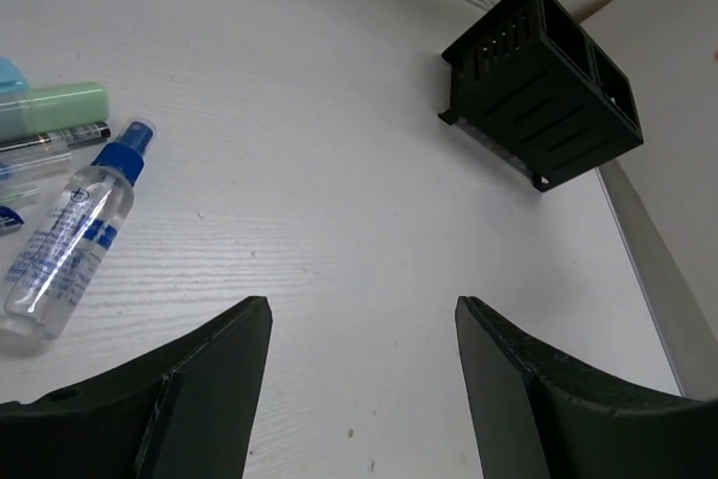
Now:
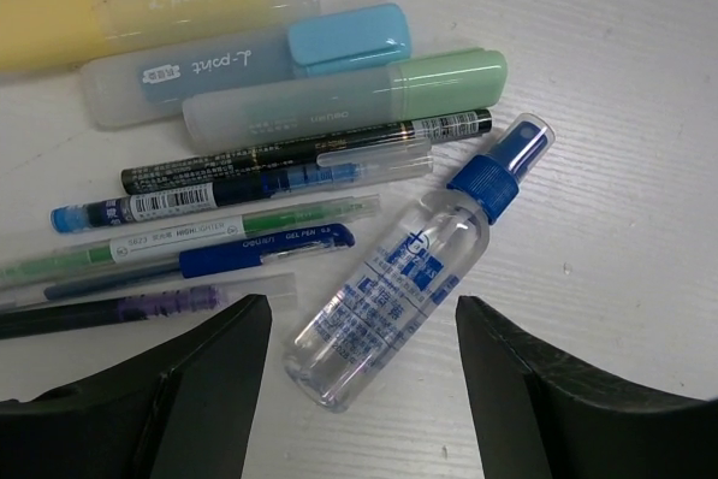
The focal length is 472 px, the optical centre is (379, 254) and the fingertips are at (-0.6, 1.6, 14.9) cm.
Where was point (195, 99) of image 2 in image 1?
out of view
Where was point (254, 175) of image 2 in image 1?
out of view
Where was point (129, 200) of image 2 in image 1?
out of view
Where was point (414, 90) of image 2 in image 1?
[40, 108]
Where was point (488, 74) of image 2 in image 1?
[95, 95]
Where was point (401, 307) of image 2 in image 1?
[79, 255]
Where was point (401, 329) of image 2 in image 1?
[83, 272]
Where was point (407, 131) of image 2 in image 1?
[44, 139]
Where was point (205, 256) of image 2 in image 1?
out of view
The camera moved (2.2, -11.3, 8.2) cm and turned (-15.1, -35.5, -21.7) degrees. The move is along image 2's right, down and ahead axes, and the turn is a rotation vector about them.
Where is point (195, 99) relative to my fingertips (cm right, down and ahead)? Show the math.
Same point in image 1: out of view, so can't triangulate
Estimated depth ≈ 16.0 cm
Right of the camera = (x − centre x) × depth ÷ focal length = (195 − 379) × 16.0 ÷ 472 = -6.2 cm
Down from the camera = (y − centre y) × depth ÷ focal length = (99 − 254) × 16.0 ÷ 472 = -5.3 cm
Offset = (right, down, depth) − fingertips = (-6.2, -5.3, 16.0) − (-0.6, 1.6, 14.9) = (-5.6, -6.9, 1.1) cm
Would closing now pinch that exact spot? no
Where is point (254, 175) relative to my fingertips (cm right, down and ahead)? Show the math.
Same point in image 1: out of view, so can't triangulate
Estimated depth ≈ 17.3 cm
Right of the camera = (x − centre x) × depth ÷ focal length = (254 − 379) × 17.3 ÷ 472 = -4.6 cm
Down from the camera = (y − centre y) × depth ÷ focal length = (175 − 254) × 17.3 ÷ 472 = -2.9 cm
Offset = (right, down, depth) − fingertips = (-4.6, -2.9, 17.3) − (-0.6, 1.6, 14.9) = (-4.0, -4.5, 2.4) cm
Would closing now pinch that exact spot? no
